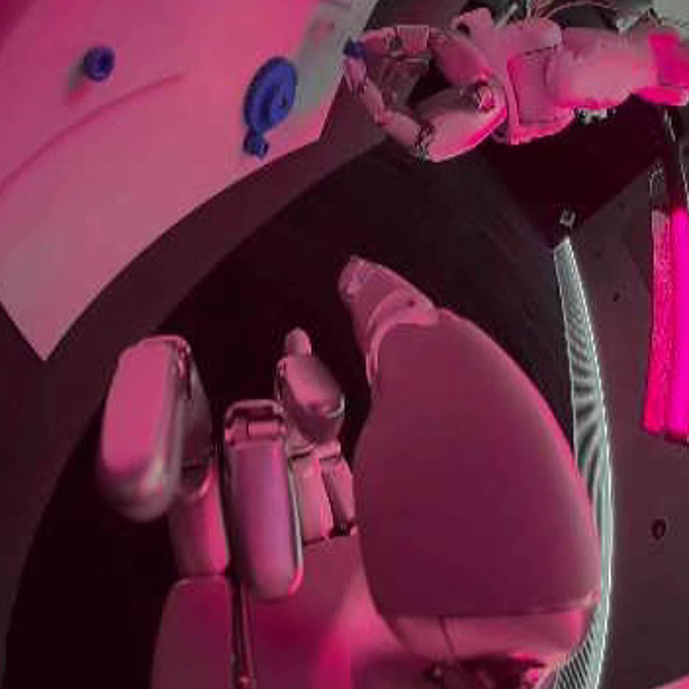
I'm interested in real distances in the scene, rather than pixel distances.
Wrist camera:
- Measure the straight-line distance from the spot at (249,161) to the spot at (167,153).
- I get 11.5 centimeters.
- the spot at (228,194) further from lens than the spot at (564,282)
Answer yes or no.
- no
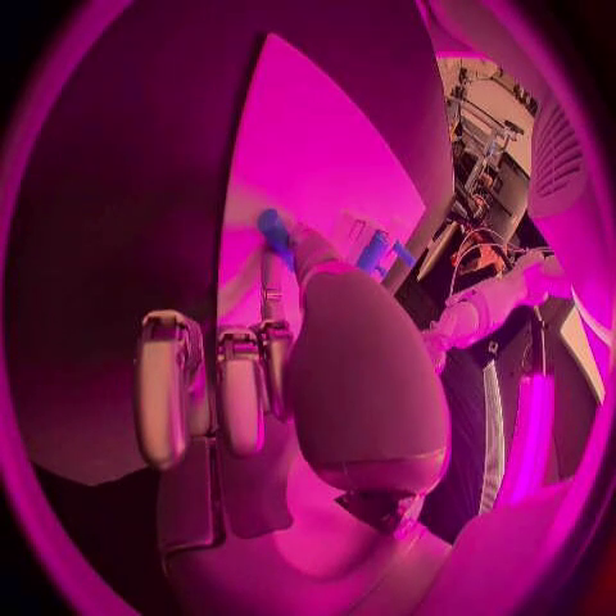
- Measure the straight-line distance from the spot at (365,170) to the spot at (271,172).
- I get 9.2 centimeters.
- the spot at (257,148) further from lens than the spot at (365,170)
Answer yes or no.
- no
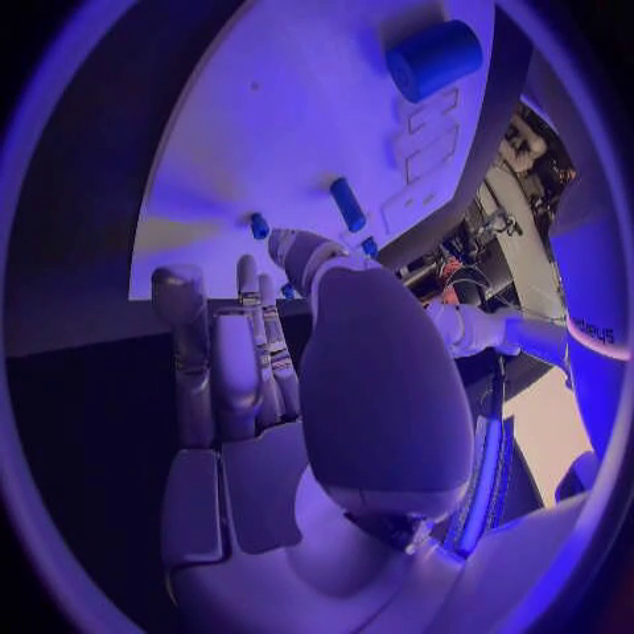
- Measure the straight-line distance from the spot at (416,271) to the spot at (192,202).
- I get 190.3 centimeters.
- the spot at (461,202) further from lens than the spot at (416,271)
Answer yes or no.
- no
